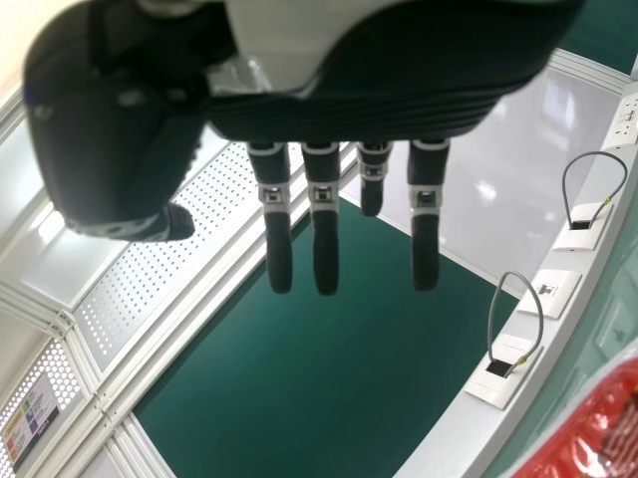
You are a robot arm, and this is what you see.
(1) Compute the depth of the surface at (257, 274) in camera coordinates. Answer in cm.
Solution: About 65.9 centimetres.
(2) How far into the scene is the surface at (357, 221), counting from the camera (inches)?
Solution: About 26.2 inches.
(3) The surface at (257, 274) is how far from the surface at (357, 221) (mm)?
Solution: About 202 millimetres.
